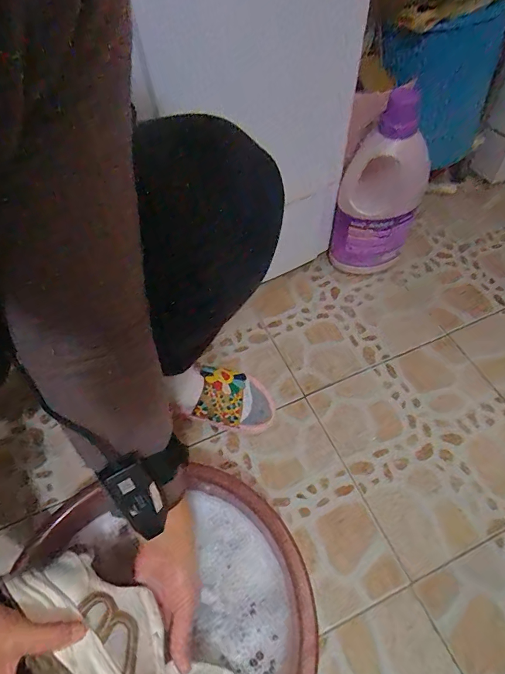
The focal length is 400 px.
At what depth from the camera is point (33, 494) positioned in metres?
0.622

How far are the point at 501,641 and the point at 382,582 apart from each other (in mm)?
143

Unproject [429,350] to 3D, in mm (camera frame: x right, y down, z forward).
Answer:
(314, 23, 711)

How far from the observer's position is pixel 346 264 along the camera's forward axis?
81.7 centimetres

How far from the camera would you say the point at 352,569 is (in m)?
0.545

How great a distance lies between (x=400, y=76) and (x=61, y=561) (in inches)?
31.98

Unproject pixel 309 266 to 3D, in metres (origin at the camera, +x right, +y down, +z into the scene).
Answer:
(0.115, -0.144, 0.818)

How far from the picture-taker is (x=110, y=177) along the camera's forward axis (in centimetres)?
27.2

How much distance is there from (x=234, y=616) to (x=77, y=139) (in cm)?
51.7

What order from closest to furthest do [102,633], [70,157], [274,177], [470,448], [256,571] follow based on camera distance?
[70,157] < [274,177] < [102,633] < [256,571] < [470,448]

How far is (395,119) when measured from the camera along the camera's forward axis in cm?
61.3

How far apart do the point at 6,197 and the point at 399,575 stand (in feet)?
2.002

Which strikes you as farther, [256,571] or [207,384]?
[207,384]

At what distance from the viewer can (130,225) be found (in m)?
0.288

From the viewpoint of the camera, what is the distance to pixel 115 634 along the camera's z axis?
0.380 meters

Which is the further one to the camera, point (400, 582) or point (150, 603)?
point (400, 582)

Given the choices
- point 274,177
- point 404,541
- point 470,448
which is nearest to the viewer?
point 274,177

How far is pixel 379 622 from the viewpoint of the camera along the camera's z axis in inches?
20.07

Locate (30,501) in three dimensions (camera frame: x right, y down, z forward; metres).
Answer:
(-0.341, 0.253, 0.616)

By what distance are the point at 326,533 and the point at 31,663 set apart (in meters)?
0.370

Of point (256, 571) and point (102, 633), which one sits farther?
point (256, 571)

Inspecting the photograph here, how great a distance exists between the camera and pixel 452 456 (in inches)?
24.33

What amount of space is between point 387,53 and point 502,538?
29.65 inches
